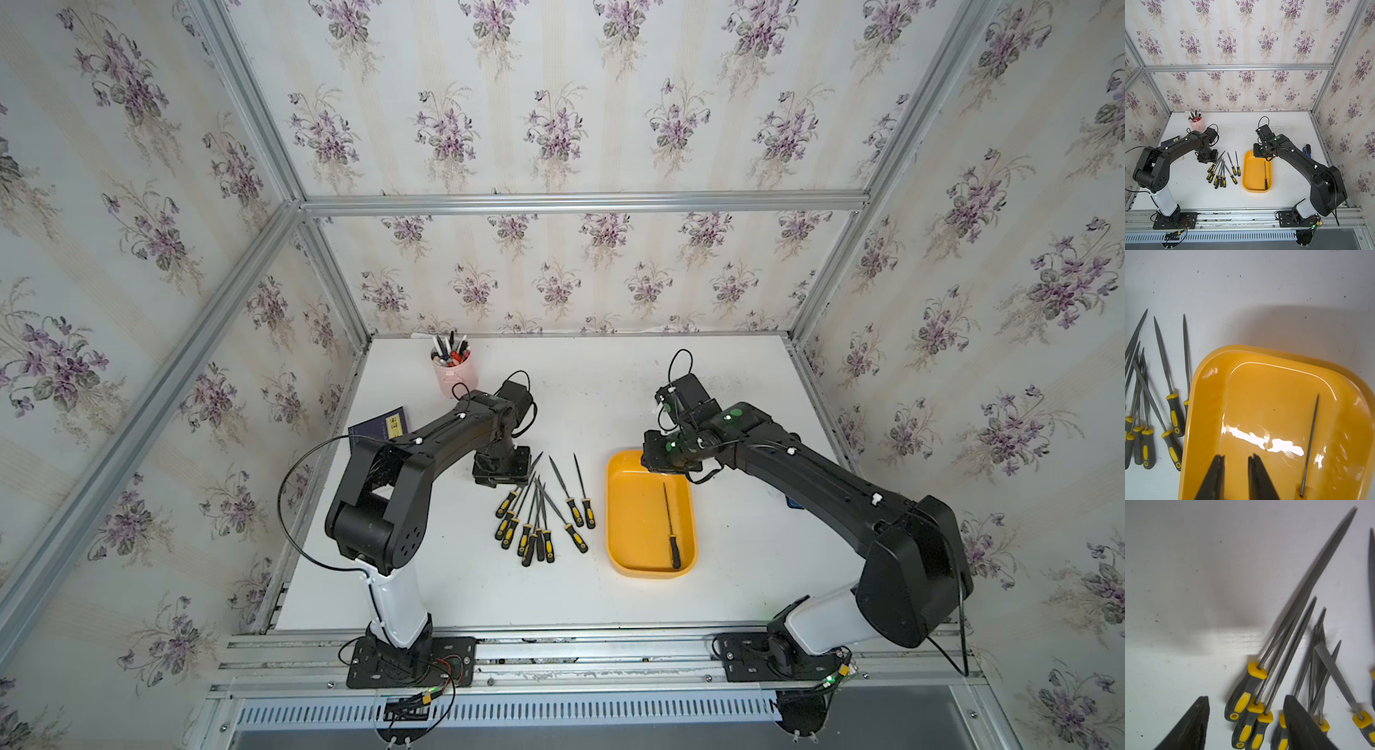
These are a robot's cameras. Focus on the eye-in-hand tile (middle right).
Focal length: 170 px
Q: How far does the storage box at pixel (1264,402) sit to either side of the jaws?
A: Right 3.8 centimeters
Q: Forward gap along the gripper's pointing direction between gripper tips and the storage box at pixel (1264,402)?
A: 11.0 centimeters
